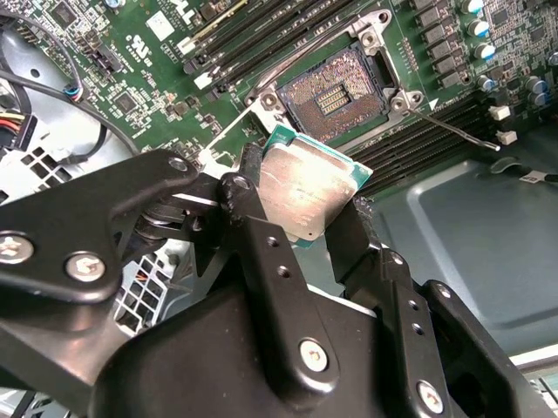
The extra depth of the spot at pixel [132, 21] over the spot at pixel [57, 271] is 14.8 centimetres.
The vector from the spot at pixel [317, 98] to the spot at pixel [157, 277] has a length of 20.8 centimetres.
In this photo, of the spot at pixel [317, 98] and the spot at pixel [157, 277], the more distant one is the spot at pixel [157, 277].
Of the spot at pixel [539, 172] and the spot at pixel [309, 313], the camera is farther from the spot at pixel [539, 172].
The picture puts the spot at pixel [450, 219] at a depth of 23.0 centimetres.
